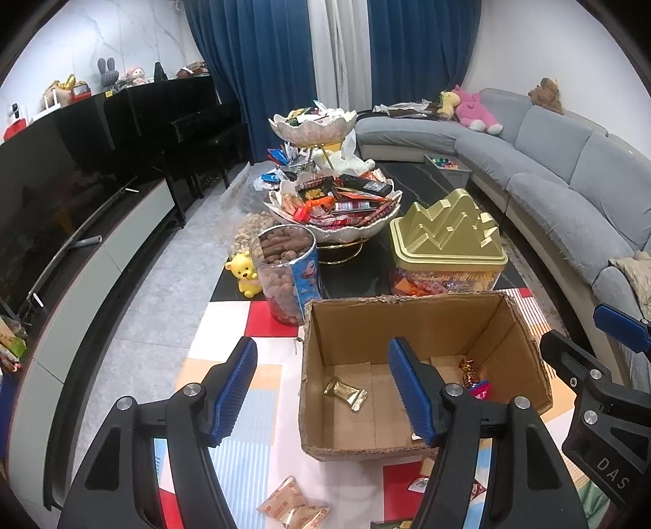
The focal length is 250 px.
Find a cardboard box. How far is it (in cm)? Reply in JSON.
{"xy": [349, 335], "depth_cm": 28.8}
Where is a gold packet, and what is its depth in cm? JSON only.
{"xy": [351, 395], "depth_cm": 30.2}
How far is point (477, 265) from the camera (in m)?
0.346
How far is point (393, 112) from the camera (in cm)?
161.5
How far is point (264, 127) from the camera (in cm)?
214.3
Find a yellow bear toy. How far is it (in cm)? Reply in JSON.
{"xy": [243, 269], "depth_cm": 43.6}
